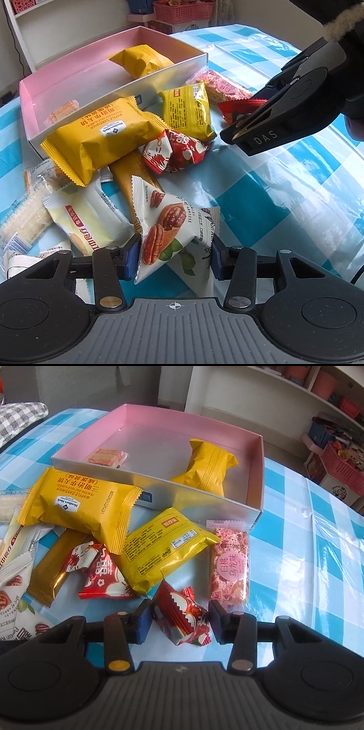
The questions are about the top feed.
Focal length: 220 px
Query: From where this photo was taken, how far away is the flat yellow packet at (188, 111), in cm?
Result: Close to 22.0 centimetres.
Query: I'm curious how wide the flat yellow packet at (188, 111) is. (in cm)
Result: Around 5.0 centimetres, I'd say.
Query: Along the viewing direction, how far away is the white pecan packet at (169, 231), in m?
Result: Roughly 0.122 metres from the viewpoint.
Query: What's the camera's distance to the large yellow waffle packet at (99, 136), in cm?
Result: Close to 17.3 centimetres.
